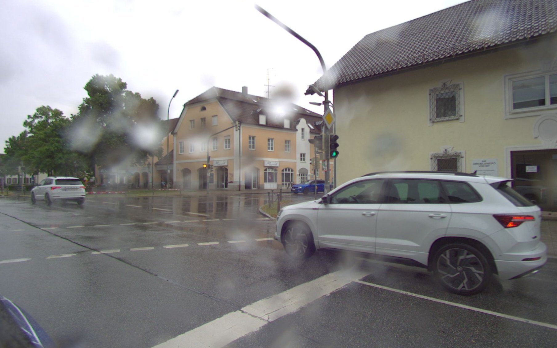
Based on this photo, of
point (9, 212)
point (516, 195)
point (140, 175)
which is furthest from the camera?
point (140, 175)

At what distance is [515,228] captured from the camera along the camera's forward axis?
366cm

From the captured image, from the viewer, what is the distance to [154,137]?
36.5 meters

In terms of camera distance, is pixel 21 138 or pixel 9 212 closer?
pixel 9 212

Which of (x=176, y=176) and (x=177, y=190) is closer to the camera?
(x=177, y=190)

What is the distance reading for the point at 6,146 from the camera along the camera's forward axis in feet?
186

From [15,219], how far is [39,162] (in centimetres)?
4203

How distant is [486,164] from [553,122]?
2322mm

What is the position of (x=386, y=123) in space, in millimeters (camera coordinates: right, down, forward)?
(5048, -2288, 14538)

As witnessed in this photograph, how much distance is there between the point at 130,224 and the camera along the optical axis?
32.6 feet

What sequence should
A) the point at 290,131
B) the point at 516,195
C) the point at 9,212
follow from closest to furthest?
the point at 516,195, the point at 9,212, the point at 290,131

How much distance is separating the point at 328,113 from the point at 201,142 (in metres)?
31.4

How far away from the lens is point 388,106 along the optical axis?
14.5 metres

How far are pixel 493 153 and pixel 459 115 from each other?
6.20 feet

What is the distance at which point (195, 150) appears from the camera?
40562 mm

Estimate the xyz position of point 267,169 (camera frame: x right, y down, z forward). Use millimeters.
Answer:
(-1415, -521, 39296)

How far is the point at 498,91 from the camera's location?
1175 cm

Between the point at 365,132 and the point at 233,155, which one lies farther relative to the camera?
the point at 233,155

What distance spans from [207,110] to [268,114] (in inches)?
324

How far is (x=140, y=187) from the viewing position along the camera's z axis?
48.3 meters

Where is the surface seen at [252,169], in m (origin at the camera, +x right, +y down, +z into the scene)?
(-3.26, -0.62, 38.93)

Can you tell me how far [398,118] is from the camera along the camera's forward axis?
46.5 feet

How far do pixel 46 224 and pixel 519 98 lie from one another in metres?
16.9
